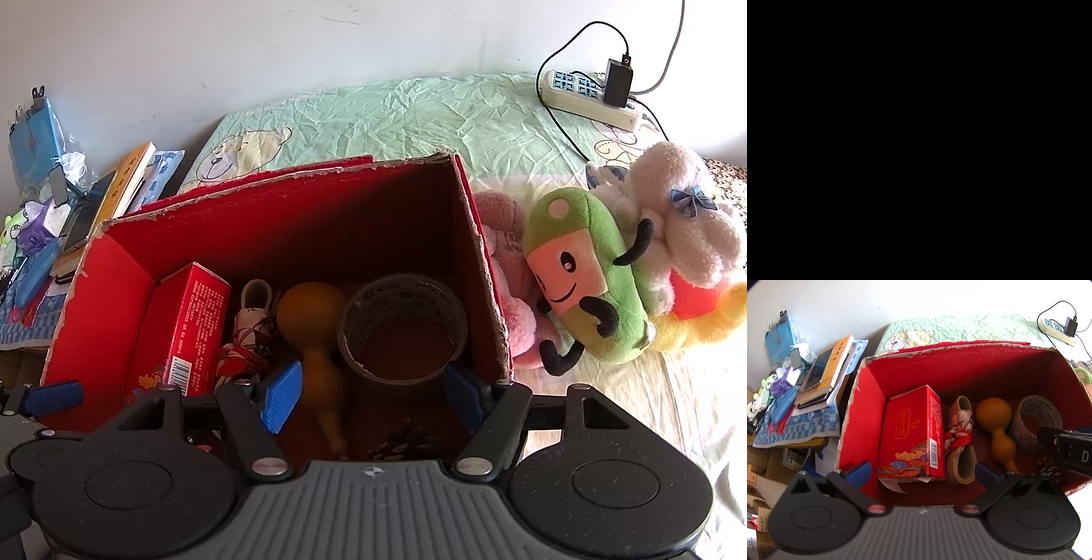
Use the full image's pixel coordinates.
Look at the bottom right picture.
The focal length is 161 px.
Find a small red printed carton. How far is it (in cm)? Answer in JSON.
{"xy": [911, 435], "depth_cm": 20.8}
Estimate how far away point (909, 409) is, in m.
0.231
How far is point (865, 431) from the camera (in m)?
0.193
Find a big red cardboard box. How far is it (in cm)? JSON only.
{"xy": [867, 383], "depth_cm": 20.7}
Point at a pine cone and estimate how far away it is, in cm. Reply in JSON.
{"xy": [1045, 470], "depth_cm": 17.2}
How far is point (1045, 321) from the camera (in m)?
0.378
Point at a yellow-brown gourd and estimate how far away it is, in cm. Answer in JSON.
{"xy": [997, 426], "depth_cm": 21.9}
